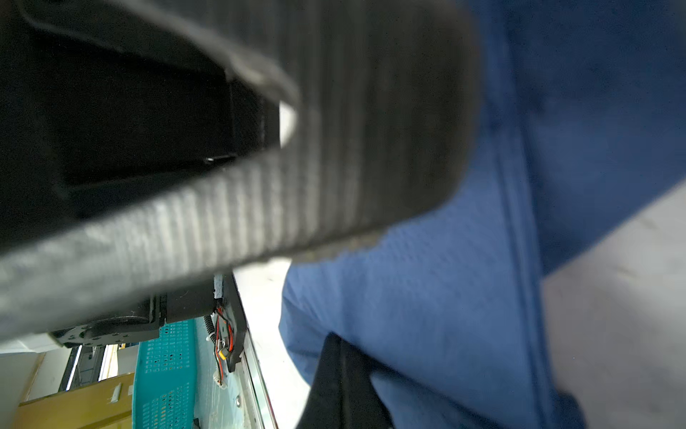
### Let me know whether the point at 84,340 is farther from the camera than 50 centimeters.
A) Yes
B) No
B

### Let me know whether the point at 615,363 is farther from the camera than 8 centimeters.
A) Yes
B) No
B

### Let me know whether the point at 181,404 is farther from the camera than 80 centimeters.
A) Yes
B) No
B

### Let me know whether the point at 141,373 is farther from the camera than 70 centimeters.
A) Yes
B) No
B

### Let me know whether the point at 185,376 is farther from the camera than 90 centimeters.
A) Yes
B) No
B

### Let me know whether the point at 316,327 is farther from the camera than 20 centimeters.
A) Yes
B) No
B

